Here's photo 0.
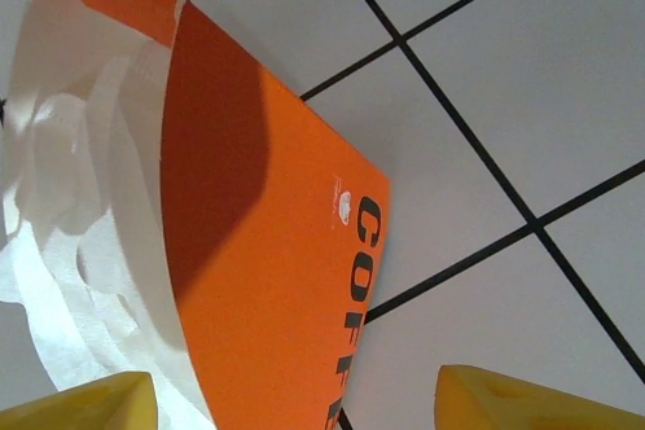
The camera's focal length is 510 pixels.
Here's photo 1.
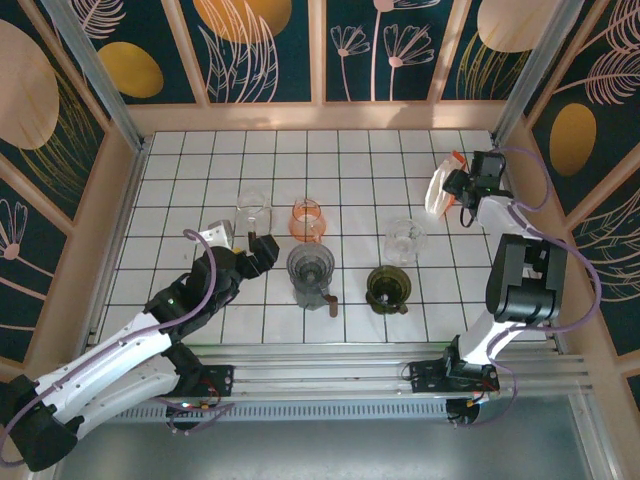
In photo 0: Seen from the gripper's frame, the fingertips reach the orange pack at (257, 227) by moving 0.3 inches to the left, 0.6 inches up and 1.5 inches forward.
